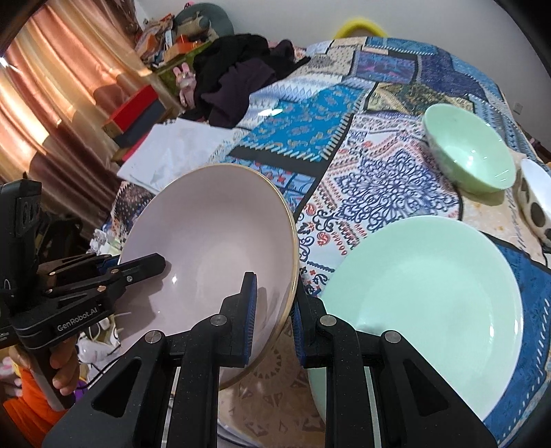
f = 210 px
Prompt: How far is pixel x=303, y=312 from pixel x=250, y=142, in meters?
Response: About 0.292 meters apart.

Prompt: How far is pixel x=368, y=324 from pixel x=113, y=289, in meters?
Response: About 0.178 meters apart.

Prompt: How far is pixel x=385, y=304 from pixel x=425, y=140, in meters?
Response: About 0.228 meters apart.

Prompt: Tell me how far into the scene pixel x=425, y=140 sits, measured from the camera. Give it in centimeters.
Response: It's 21.1 centimeters away.

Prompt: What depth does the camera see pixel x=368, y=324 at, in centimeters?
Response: 13.1 centimeters from the camera.

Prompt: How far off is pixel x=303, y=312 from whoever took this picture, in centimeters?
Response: Pixel x=303, y=312 sits about 8.2 centimeters away.

